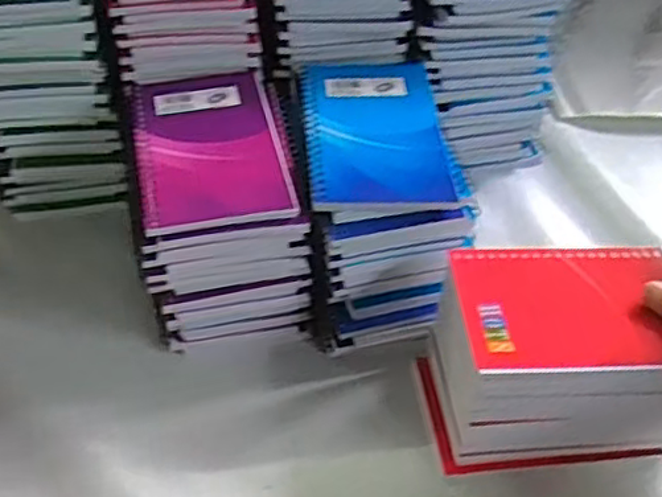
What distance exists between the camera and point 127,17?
468 mm

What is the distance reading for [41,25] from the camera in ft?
1.488

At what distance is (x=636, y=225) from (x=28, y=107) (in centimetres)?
45.9

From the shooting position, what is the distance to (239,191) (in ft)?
1.346

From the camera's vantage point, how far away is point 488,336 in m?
0.378

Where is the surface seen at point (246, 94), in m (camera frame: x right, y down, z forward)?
(-0.054, -0.098, 0.478)

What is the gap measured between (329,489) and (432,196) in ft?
0.564

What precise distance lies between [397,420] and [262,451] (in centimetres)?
8.1

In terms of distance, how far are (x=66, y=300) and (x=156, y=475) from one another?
0.465 ft

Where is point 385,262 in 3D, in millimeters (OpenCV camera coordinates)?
(32, 8, 443)

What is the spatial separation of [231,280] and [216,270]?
0.012 metres

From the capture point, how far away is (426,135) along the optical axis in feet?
1.487

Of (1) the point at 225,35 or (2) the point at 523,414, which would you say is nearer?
(2) the point at 523,414

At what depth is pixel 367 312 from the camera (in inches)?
18.01

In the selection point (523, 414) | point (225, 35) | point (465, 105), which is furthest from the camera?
point (465, 105)

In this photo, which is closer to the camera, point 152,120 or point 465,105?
point 152,120

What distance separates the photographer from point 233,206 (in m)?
0.404

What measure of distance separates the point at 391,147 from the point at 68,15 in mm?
211

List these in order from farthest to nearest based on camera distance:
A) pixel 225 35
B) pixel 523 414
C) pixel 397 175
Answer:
pixel 225 35
pixel 397 175
pixel 523 414

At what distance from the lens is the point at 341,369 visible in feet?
1.530

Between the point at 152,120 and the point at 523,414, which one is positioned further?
the point at 152,120

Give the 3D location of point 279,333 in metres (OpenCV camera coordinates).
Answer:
(-0.033, 0.055, 0.483)

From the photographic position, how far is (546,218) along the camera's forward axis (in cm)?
57.5
